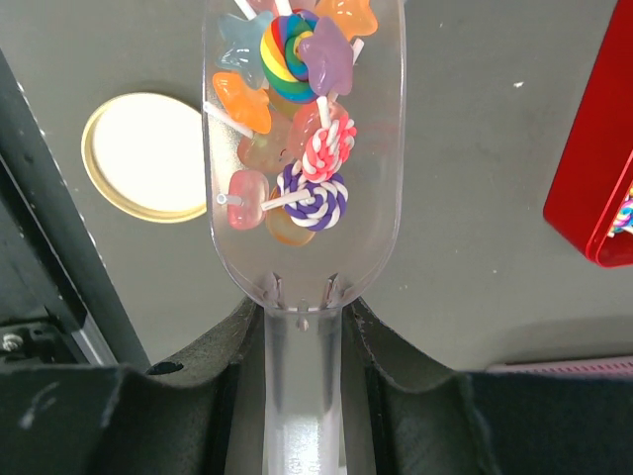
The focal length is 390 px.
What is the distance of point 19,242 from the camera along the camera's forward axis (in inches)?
10.43

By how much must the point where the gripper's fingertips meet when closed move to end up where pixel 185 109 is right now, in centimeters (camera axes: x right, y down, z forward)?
(-7.3, -9.7, 7.8)

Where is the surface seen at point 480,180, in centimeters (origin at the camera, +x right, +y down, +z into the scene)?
(12.4, -4.6, 29.3)

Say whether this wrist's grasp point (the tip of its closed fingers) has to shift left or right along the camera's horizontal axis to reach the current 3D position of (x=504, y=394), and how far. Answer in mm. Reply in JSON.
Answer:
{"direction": "right", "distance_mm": 20}

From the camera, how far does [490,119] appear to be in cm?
26.4

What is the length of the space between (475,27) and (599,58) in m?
0.090

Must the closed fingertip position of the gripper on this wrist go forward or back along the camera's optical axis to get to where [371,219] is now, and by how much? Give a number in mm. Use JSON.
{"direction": "back", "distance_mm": 23}

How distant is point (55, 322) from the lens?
0.313 metres

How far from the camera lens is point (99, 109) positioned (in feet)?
0.721

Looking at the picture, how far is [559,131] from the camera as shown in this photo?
276mm

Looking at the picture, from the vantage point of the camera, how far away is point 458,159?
0.279 m

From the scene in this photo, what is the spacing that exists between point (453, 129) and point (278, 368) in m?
0.211

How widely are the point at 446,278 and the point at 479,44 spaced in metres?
0.195

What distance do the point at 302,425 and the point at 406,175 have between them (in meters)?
0.201

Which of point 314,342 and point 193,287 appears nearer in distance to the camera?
point 314,342

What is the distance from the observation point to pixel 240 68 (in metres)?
0.111

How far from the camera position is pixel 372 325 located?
102mm

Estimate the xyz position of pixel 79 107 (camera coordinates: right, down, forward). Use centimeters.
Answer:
(-13.7, -7.7, 22.2)

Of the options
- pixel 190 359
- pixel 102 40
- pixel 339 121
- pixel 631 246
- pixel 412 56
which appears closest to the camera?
pixel 190 359

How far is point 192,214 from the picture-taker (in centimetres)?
26.7

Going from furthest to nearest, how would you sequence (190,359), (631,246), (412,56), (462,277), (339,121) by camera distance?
(462,277)
(631,246)
(412,56)
(339,121)
(190,359)

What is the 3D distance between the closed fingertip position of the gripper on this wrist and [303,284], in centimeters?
2.5

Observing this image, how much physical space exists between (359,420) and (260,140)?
8.1 centimetres

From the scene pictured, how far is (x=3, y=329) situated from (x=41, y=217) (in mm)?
109

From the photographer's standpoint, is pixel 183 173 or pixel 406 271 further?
pixel 406 271

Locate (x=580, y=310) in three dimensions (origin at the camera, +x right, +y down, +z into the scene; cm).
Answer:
(28.0, 7.4, 40.7)

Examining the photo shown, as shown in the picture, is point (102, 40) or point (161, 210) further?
point (161, 210)
